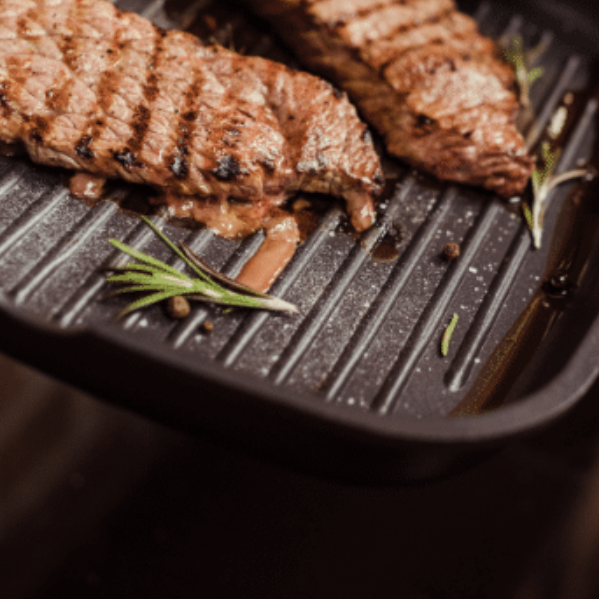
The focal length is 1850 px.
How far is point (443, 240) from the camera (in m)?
0.684
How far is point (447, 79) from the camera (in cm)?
72.8
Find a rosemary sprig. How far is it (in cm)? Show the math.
Position in the image: (183, 282)
Edge pixels: (112, 272), (295, 307)
Size in pixels = sqrt((295 - 112)^2 + (307 - 272)^2) = 186 px
Real size ≈ 6.3 cm
Distance = focal length * real size / size in pixels = 1850 * 6.3 / 186 = 62.7 cm
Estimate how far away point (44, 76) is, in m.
0.677
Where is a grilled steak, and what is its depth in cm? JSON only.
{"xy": [147, 100], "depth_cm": 68.2}
